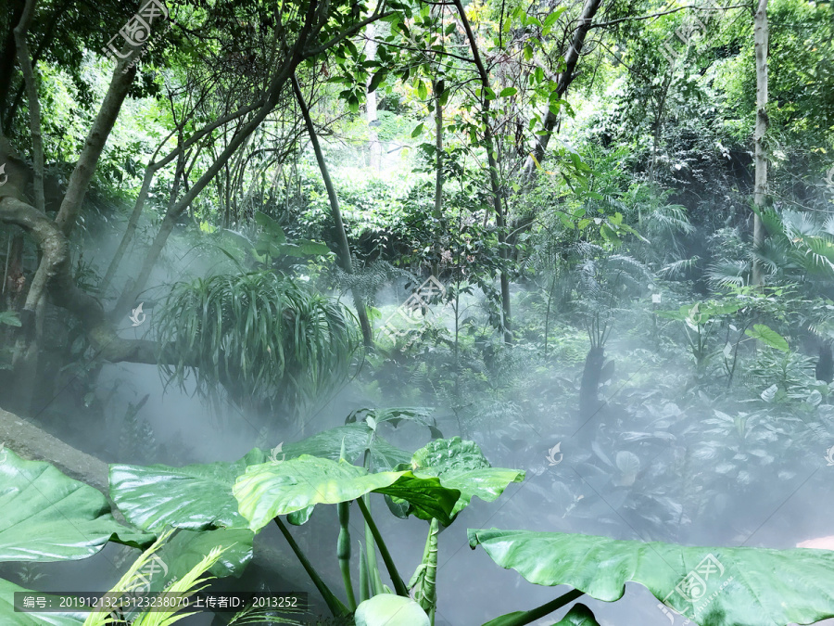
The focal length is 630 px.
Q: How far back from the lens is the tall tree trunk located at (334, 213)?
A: 11.9 feet.
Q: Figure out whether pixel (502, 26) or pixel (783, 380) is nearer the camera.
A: Pixel (783, 380).
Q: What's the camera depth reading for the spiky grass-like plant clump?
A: 11.2 feet.
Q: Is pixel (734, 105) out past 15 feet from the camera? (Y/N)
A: N.
